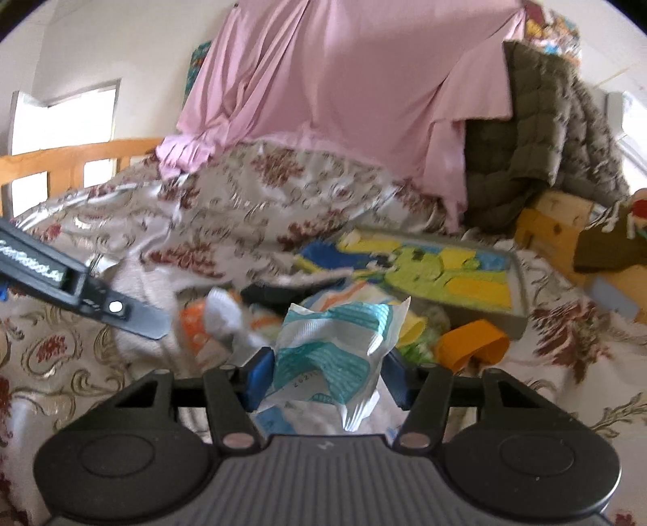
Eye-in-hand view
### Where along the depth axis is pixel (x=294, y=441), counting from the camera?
About 6 centimeters.

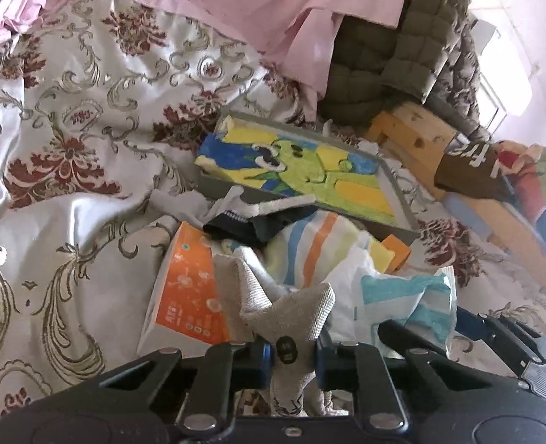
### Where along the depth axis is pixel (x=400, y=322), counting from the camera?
About 20 centimeters.

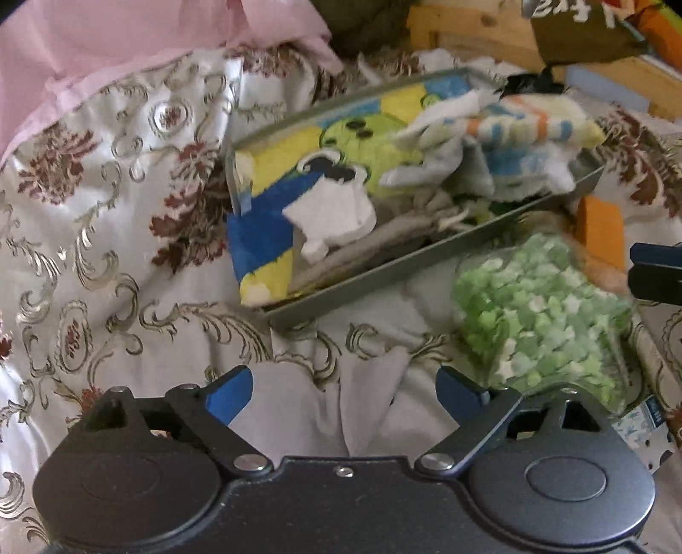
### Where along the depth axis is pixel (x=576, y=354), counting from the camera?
About 15 centimeters.

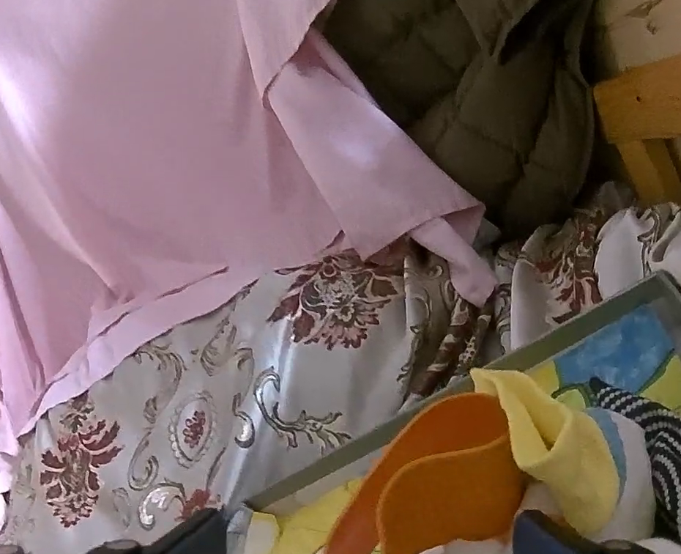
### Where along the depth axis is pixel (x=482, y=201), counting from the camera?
About 53 centimeters.

